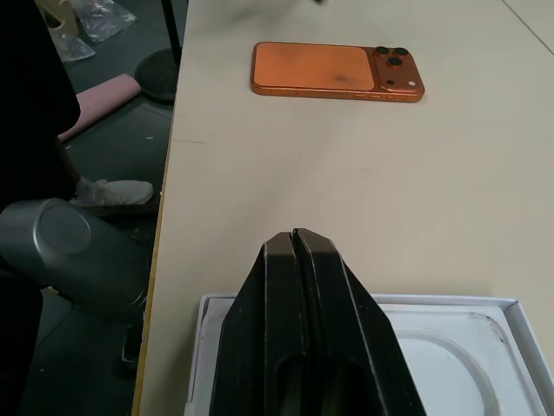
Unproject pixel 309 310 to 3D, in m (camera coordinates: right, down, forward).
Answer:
(0.006, 0.019, 0.063)

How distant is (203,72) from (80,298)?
0.287 meters

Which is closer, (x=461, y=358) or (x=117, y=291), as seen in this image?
(x=461, y=358)

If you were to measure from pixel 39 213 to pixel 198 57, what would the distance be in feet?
0.756

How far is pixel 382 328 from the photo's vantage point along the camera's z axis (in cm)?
6.2

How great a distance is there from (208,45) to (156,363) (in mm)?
312

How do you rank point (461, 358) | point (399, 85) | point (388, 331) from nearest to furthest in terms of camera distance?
point (388, 331), point (461, 358), point (399, 85)

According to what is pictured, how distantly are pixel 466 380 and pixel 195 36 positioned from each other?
1.253 ft

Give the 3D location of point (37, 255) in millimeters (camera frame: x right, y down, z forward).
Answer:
(-241, 48, 340)

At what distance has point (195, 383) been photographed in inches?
6.02

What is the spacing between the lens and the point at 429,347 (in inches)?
6.99

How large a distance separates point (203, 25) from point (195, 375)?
1.187ft

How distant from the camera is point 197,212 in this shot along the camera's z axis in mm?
243

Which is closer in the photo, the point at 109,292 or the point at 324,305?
the point at 324,305

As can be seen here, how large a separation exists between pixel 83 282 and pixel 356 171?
0.312 meters

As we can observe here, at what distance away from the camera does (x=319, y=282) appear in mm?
67

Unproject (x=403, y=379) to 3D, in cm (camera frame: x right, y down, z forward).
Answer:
(2.1, 2.8, 5.5)

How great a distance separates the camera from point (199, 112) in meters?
0.300

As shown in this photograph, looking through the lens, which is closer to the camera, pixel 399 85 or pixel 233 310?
pixel 233 310

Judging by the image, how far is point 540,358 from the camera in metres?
0.170

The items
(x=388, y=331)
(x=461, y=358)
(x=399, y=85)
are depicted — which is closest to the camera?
(x=388, y=331)

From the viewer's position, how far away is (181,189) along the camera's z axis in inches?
9.95

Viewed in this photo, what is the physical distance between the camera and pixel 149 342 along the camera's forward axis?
18.2cm
